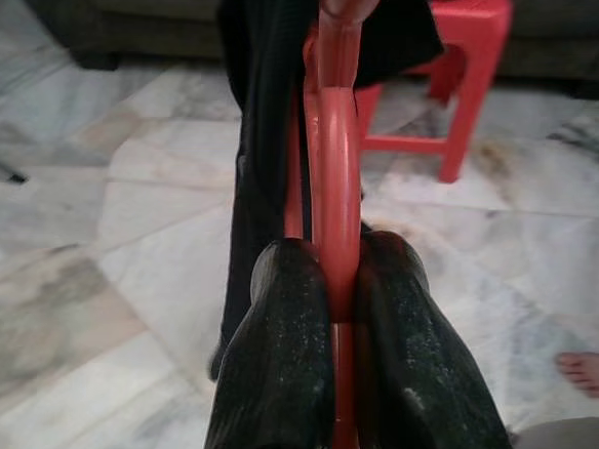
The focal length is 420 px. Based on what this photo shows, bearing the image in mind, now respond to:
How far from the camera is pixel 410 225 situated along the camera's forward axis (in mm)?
1032

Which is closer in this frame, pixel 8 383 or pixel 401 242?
pixel 401 242

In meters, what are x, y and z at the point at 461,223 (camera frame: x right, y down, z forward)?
(0.412, -0.001, 1.045)

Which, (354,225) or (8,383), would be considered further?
(8,383)

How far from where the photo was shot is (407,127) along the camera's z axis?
121.7 centimetres

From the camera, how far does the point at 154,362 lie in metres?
0.810

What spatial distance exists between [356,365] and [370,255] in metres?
0.021

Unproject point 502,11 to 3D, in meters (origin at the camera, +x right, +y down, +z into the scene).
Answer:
(0.398, -0.418, 0.807)

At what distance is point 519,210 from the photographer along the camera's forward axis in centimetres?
107.7

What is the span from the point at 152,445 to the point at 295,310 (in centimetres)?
81.0

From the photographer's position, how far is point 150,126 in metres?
1.147

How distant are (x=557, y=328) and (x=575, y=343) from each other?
0.044m

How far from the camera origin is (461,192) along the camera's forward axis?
1103mm

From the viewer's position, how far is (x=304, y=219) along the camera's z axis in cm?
13.9

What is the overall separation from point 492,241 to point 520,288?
0.436ft

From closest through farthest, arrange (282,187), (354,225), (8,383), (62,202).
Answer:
(354,225)
(282,187)
(8,383)
(62,202)

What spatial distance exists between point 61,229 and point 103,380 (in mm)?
381

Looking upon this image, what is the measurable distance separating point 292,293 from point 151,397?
2.698 feet

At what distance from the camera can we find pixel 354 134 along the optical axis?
9.1cm

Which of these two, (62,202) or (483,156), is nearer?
(62,202)

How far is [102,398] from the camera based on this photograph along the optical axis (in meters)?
0.773

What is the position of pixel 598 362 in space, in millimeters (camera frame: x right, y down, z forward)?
(602, 278, 815)

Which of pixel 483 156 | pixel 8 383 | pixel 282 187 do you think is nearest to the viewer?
pixel 282 187
